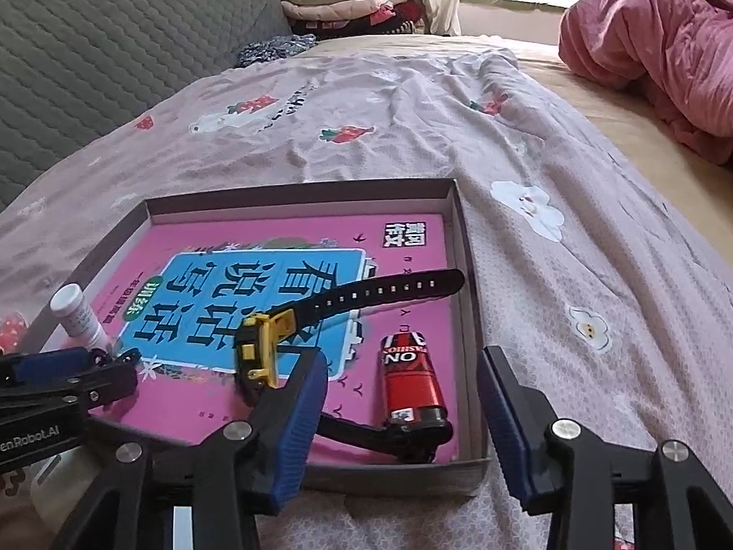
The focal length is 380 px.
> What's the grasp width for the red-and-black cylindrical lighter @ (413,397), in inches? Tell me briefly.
About 0.9 inches.
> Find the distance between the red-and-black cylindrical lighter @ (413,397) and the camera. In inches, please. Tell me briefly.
Roughly 5.6 inches.
